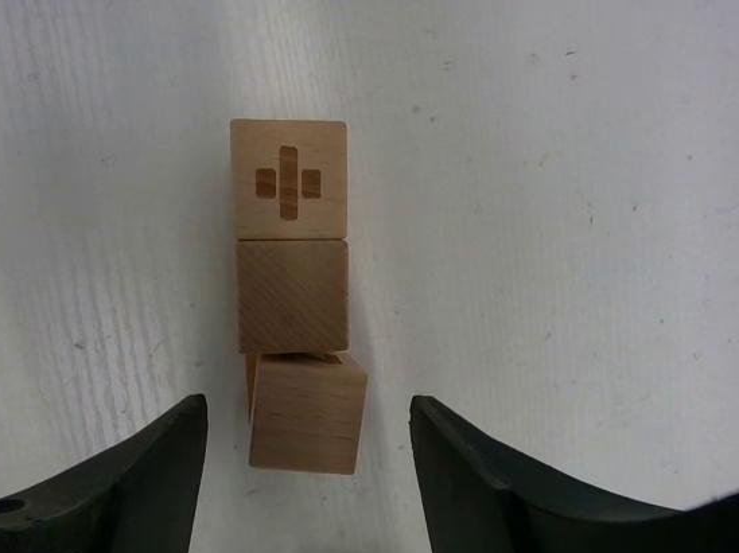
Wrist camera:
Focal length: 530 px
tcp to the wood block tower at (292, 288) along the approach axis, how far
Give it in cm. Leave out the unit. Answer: 1.4
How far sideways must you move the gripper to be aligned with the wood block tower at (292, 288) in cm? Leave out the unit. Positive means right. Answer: -0.5
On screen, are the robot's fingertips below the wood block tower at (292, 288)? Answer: yes
